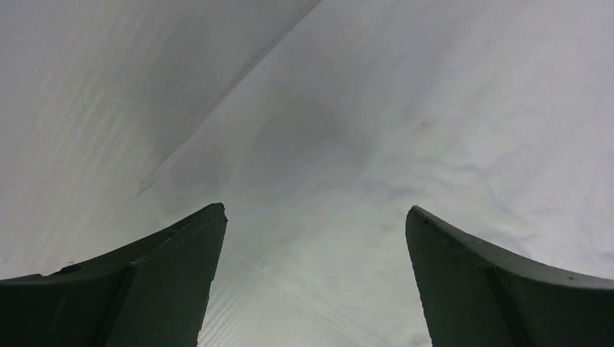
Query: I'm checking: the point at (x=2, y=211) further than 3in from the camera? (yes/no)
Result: yes
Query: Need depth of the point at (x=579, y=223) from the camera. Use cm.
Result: approx. 23.5cm
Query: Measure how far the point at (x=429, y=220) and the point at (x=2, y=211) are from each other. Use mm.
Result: approx. 187mm
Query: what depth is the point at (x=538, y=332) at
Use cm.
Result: approx. 6.0cm
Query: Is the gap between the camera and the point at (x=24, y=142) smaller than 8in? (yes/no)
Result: yes
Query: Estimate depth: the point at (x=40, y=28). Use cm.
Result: approx. 12.0cm
